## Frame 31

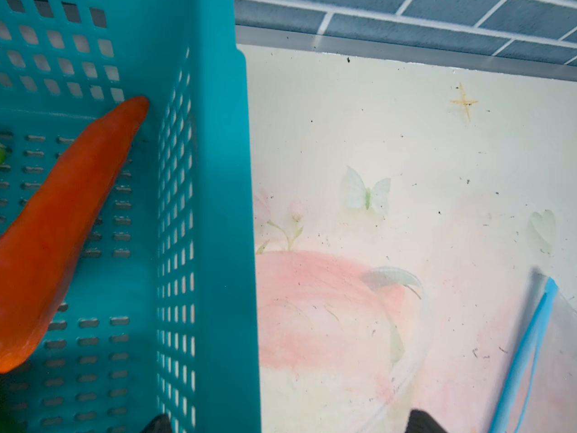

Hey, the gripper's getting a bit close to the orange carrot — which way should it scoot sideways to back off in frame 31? right
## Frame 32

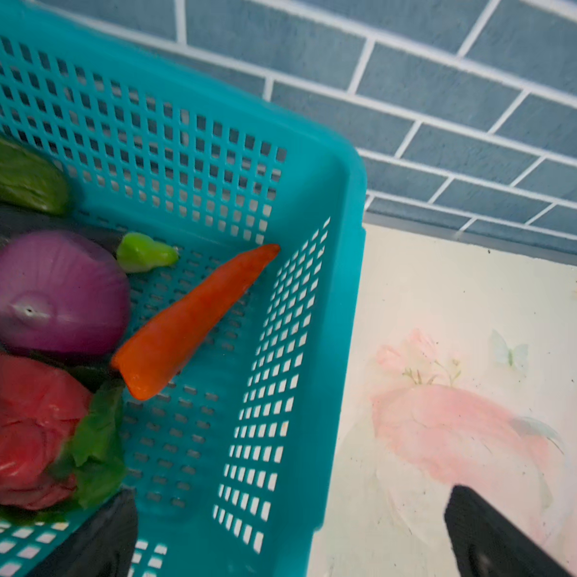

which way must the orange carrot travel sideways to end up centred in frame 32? right
